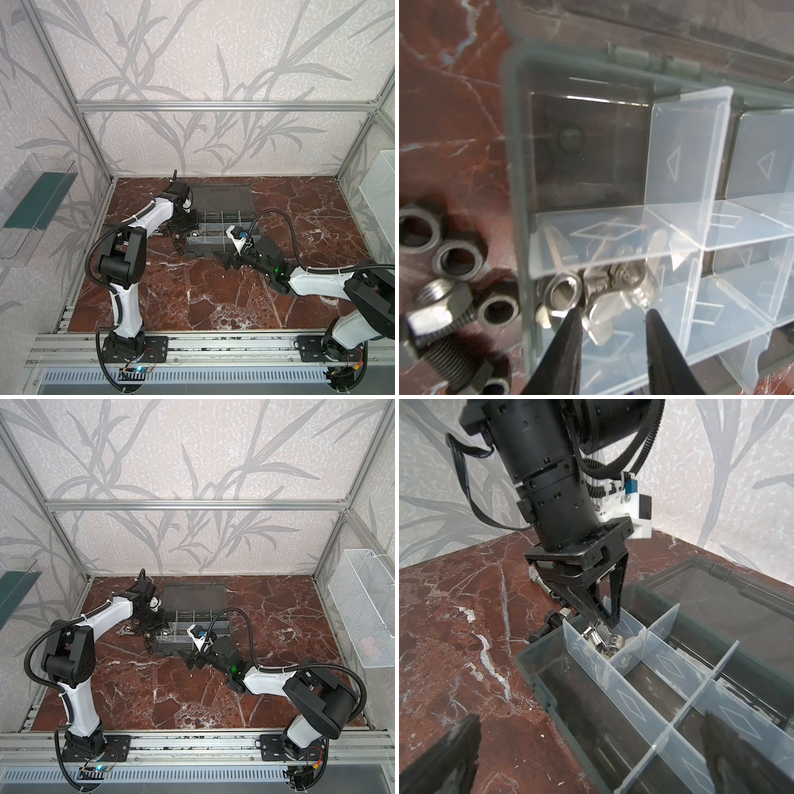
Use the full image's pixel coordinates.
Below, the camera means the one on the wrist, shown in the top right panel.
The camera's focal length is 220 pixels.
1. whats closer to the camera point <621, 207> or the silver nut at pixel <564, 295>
That would be the silver nut at pixel <564, 295>.
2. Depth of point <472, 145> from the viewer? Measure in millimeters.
It's 112 mm away.
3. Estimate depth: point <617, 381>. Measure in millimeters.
About 107 mm.
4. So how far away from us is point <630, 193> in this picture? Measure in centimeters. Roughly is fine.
Looks like 14 cm.
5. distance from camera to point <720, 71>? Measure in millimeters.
Roughly 138 mm.
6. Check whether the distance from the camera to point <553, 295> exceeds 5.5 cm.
Yes
